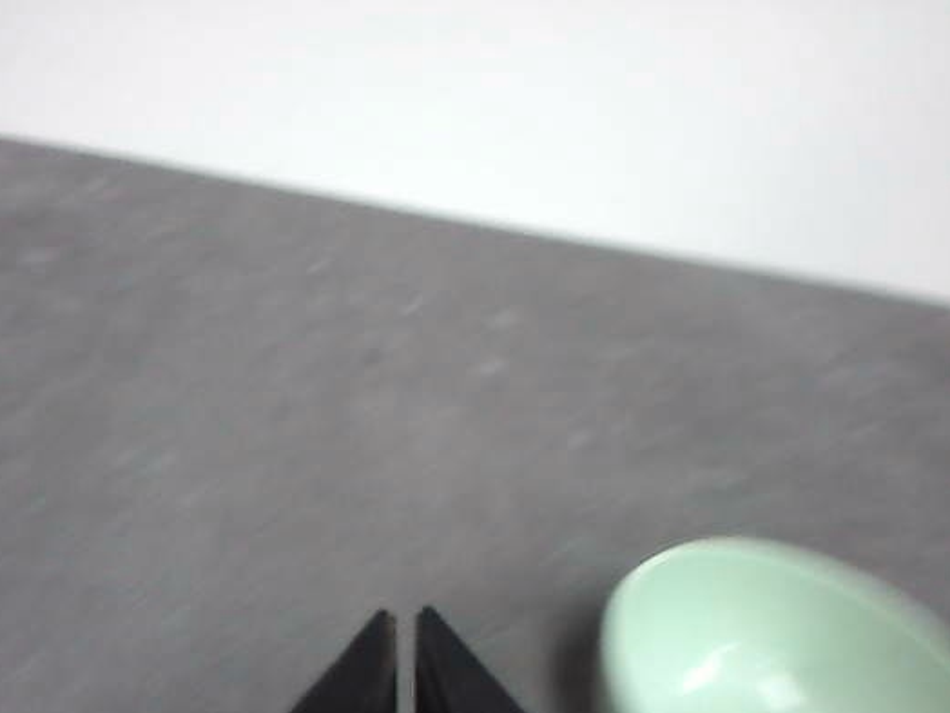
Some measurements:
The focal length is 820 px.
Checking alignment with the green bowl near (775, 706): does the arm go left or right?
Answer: The green bowl near (775, 706)? right.
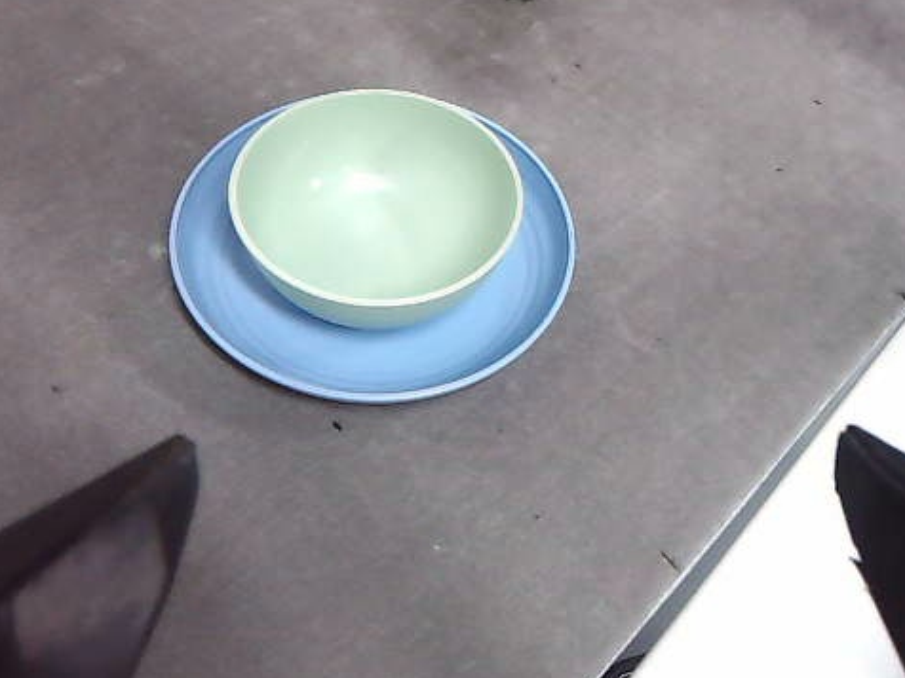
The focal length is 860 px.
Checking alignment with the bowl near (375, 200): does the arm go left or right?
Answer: The bowl near (375, 200)? left.
